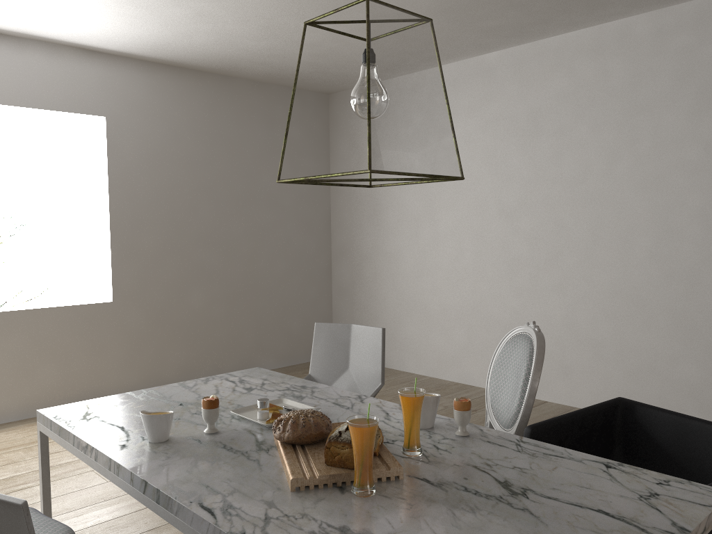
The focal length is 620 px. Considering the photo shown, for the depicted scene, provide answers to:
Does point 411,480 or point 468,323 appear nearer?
point 411,480

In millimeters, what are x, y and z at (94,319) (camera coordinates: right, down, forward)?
(-1770, 355, 4169)

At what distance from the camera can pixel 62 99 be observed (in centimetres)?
398

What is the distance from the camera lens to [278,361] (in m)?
5.24

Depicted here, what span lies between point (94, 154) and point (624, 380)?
3.94 meters

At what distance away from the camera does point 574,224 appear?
3.90 meters

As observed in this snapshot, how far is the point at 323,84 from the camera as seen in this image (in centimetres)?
514

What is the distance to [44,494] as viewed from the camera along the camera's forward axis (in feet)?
6.63

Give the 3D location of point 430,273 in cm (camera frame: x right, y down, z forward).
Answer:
(57, 5, 478)

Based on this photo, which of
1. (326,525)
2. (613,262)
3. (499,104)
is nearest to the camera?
(326,525)

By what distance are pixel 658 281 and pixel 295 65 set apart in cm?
287

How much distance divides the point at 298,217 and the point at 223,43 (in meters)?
1.73

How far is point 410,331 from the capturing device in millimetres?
4962

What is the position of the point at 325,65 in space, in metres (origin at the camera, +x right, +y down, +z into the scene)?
(-0.22, -1.49, 4.54)

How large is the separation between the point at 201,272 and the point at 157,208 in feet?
1.93

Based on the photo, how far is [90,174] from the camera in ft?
14.8

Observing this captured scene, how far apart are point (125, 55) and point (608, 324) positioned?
3.63 metres

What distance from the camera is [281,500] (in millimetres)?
1312

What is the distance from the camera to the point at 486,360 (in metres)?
4.44

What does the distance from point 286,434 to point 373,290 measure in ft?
12.2

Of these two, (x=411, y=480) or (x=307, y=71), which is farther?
(x=307, y=71)

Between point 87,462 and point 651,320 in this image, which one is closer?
point 87,462

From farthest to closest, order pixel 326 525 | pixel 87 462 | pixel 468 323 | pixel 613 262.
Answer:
1. pixel 468 323
2. pixel 613 262
3. pixel 87 462
4. pixel 326 525
